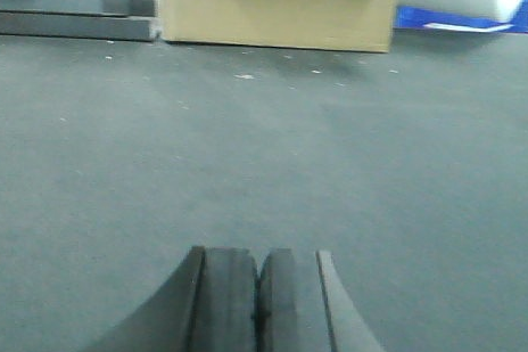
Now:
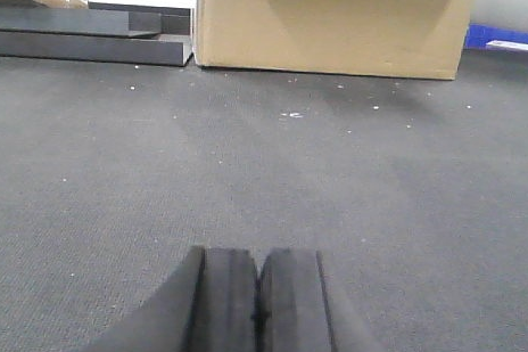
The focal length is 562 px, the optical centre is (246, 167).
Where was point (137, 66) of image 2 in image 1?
[110, 41]
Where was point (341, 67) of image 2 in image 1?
[290, 42]
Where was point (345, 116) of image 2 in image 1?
[290, 79]
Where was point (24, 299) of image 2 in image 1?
[53, 187]
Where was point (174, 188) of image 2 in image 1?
[153, 126]
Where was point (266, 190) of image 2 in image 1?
[225, 128]
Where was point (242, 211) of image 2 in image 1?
[207, 140]
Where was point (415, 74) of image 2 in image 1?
[353, 48]
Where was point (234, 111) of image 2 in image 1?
[198, 75]
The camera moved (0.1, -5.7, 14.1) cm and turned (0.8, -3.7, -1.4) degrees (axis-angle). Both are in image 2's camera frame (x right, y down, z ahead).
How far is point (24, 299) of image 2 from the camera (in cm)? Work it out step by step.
In image 1: (53, 187)
Lens distortion: small
Corrected for the turn = (53, 187) rotated by (-0.8, 3.7, 1.4) degrees = (92, 190)
Disparity in y = 190 − 299 = -109 px
Pixels from centre = 190 − 167 = 23 px
Depth = (focal length × move down − pixels from centre × move ahead) ÷ disparity = (562 × (-5.7) − 23 × 14.1) ÷ (-109) = (-3203.4 − 324.3) ÷ (-109) = -3527.7 ÷ (-109) = 32.4 cm
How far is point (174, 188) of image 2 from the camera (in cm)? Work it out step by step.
In image 1: (153, 126)
Lens distortion: small
Corrected for the turn = (153, 126) rotated by (-0.8, 3.7, 1.4) degrees = (191, 132)
Disparity in y = 132 − 188 = -56 px
Pixels from centre = 132 − 167 = -35 px
Depth = (focal length × move down − pixels from centre × move ahead) ÷ disparity = (562 × (-5.7) − (-35) × 14.1) ÷ (-56) = (-3203.4 − (-493.5)) ÷ (-56) = -2709.9 ÷ (-56) = 48.4 cm
